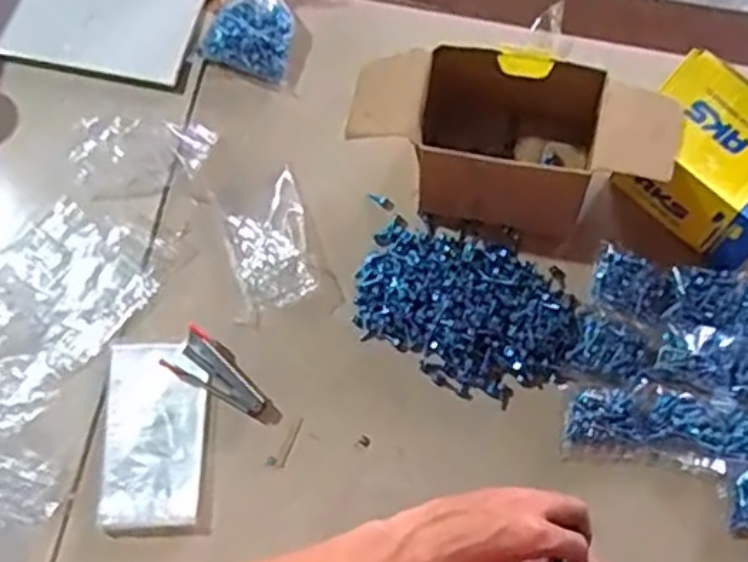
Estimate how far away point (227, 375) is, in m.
0.658
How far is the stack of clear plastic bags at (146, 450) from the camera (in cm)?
66.0
